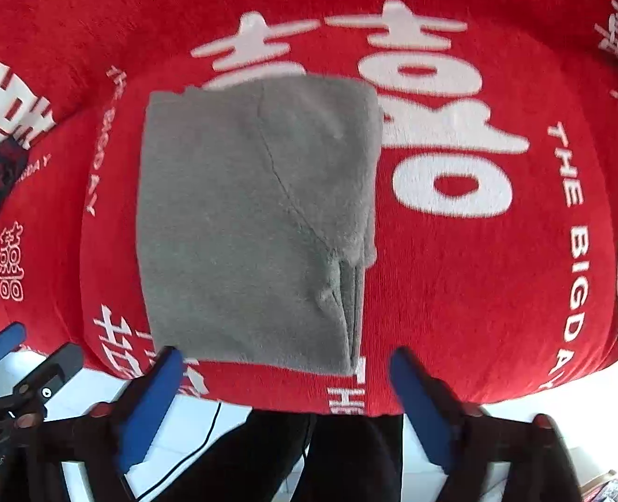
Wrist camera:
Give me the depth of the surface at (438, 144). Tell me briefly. The distance from the camera to the surface at (438, 144) is 0.243 meters.
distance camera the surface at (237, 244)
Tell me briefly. In this image, the depth of the surface at (237, 244) is roughly 0.228 meters.
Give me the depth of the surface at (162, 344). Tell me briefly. The range from the camera to the surface at (162, 344) is 0.250 meters.
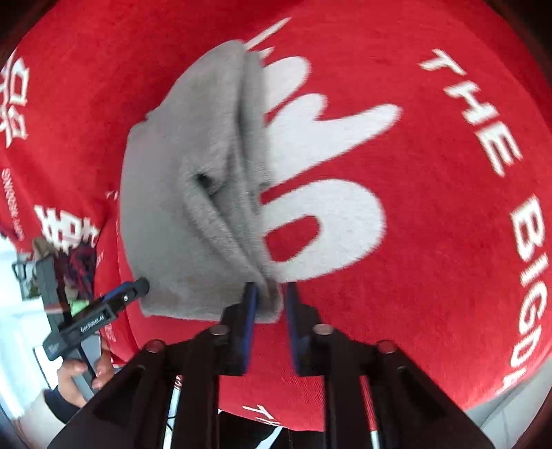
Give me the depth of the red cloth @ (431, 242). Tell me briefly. The distance from the camera to the red cloth @ (431, 242) is 0.088 meters.
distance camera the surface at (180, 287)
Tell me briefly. In this image, the depth of the surface at (180, 287) is roughly 0.161 meters.
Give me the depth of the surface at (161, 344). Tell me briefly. The range from the camera to the surface at (161, 344) is 0.067 meters.
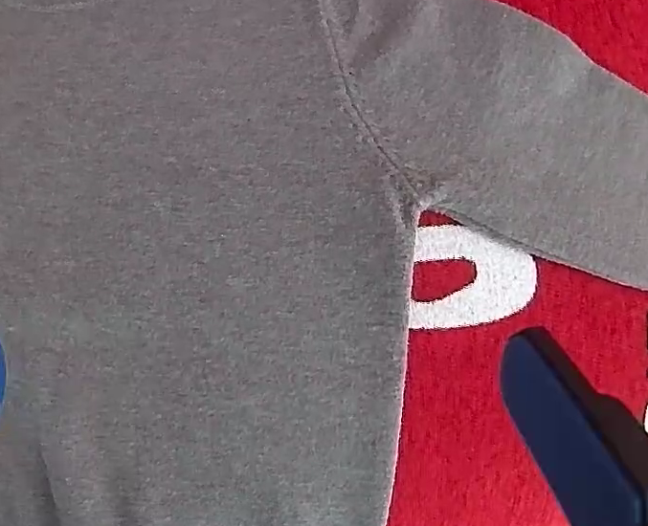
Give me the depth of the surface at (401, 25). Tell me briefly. The distance from the camera to the surface at (401, 25) is 0.347 meters.
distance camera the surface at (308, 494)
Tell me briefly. In this image, the depth of the surface at (308, 494) is roughly 0.324 meters.
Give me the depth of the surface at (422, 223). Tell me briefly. The range from the camera to the surface at (422, 223) is 0.341 meters.
